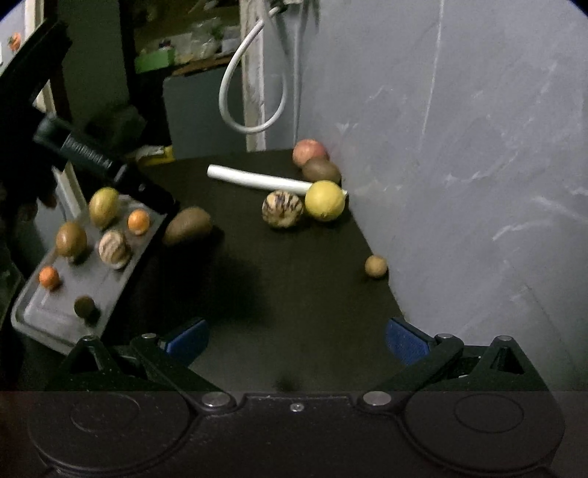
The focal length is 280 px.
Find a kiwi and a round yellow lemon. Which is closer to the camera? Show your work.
Kiwi: pixel (317, 168), depth ~ 42.5 cm
Round yellow lemon: pixel (325, 198), depth ~ 35.5 cm
Depths: 35.5 < 42.5
Closer: round yellow lemon
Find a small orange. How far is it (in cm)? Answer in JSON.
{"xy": [139, 221], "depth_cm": 34.8}
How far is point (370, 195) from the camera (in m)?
0.34
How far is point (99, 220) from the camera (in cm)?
35.3
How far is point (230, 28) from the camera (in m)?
1.40
